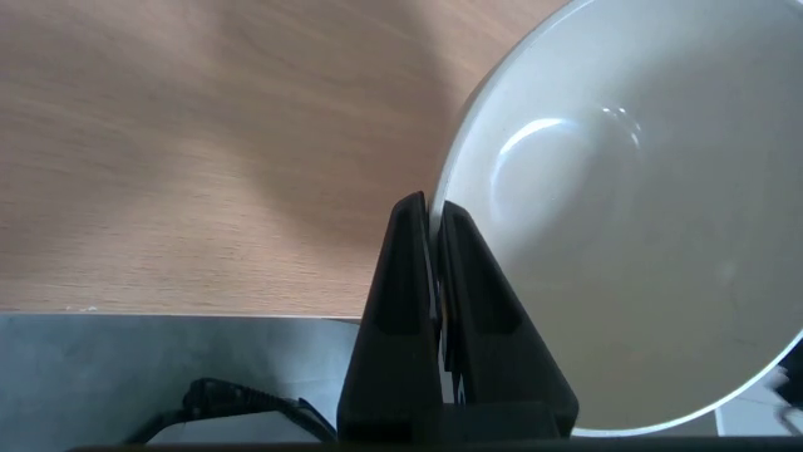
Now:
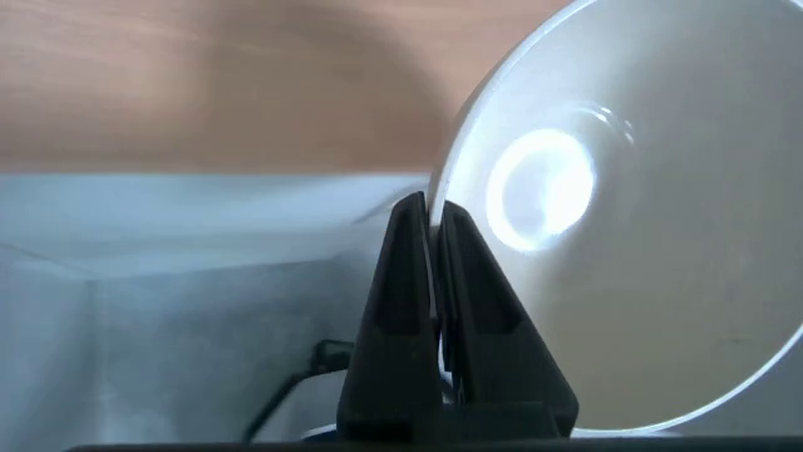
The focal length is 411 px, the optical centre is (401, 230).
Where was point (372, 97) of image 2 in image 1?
[291, 230]
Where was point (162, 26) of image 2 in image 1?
out of view
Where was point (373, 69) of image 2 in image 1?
[301, 190]
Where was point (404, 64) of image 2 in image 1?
[344, 186]
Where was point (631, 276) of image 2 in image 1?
out of view
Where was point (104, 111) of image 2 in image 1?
out of view
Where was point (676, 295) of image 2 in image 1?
out of view
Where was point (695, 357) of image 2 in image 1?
out of view
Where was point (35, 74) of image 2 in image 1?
out of view
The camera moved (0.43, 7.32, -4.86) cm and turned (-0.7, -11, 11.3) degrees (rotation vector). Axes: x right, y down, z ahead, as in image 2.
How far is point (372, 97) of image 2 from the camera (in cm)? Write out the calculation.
Match in image 1: (291, 230)
Lens distortion: small
With the camera's turn undone = (291, 230) rotated by (0.7, 11, -11.3) degrees = (373, 238)
Shift in y = 238 - 97 = 141 px
Pixels from centre = 238 - 230 = 8 px
Depth = (focal length × move down - pixels from centre × move ahead) / shift = (411 × 7.32 - 8 × (-4.86)) / 141 = (3008.52 - (-38.88)) / 141 = 3047.4 / 141 = 21.6 cm
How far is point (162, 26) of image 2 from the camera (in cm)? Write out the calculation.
Match in image 1: out of view, so can't triangulate
Estimated depth ≈ 17.7 cm
